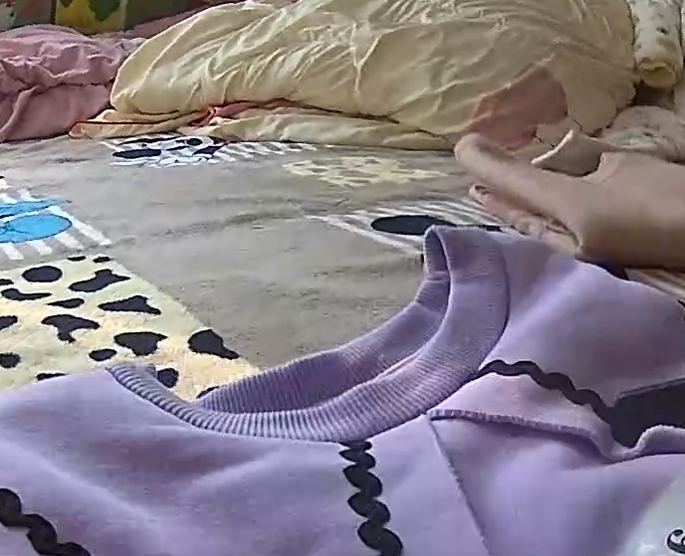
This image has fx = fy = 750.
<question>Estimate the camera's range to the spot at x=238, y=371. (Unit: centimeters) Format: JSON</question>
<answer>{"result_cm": 33.3}</answer>
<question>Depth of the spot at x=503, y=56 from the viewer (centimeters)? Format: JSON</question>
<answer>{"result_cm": 95.0}</answer>
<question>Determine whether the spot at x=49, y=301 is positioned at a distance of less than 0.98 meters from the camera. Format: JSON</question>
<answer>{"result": true}</answer>
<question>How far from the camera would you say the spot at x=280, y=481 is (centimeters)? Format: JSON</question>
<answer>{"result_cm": 16.6}</answer>
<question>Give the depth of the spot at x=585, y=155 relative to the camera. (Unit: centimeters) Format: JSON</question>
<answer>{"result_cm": 79.9}</answer>
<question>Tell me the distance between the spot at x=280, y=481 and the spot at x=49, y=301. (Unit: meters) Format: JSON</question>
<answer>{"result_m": 0.293}</answer>
